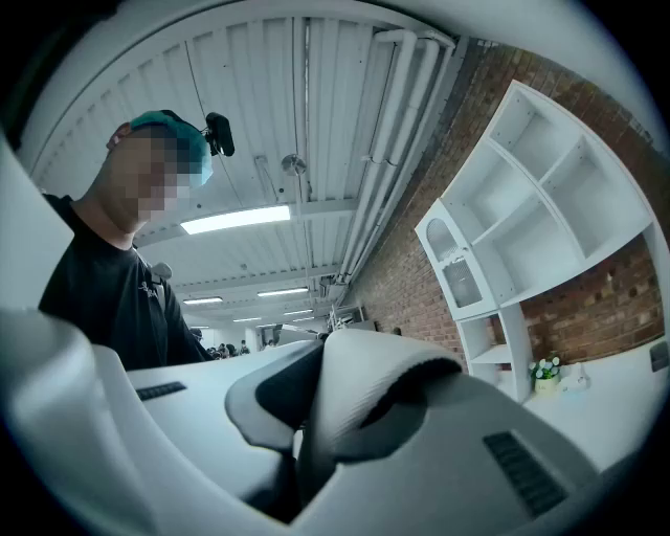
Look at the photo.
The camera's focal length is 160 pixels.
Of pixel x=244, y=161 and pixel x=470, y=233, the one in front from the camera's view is pixel x=470, y=233.
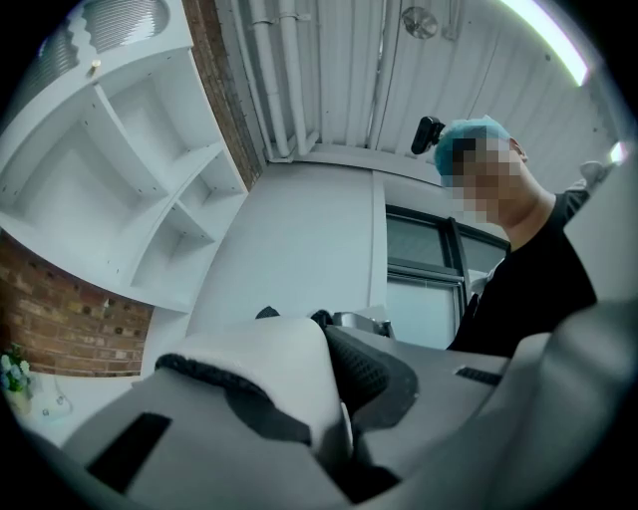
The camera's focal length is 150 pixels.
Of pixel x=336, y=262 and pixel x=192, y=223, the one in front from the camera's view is pixel x=192, y=223.
